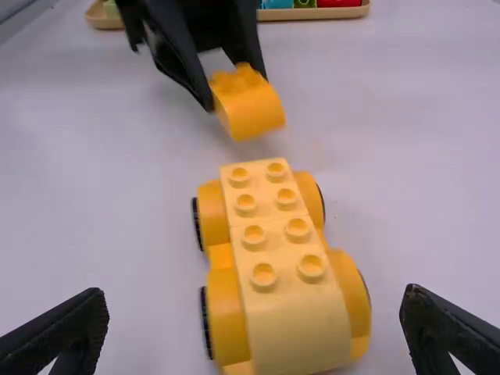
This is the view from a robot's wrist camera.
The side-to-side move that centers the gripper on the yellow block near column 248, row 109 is 2 mm to the left.
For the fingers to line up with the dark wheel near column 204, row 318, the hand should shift 17 mm to the left.
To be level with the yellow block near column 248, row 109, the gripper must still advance 100 mm.
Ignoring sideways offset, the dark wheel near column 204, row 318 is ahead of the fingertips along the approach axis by 7 mm.
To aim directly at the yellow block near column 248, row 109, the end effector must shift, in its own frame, up.
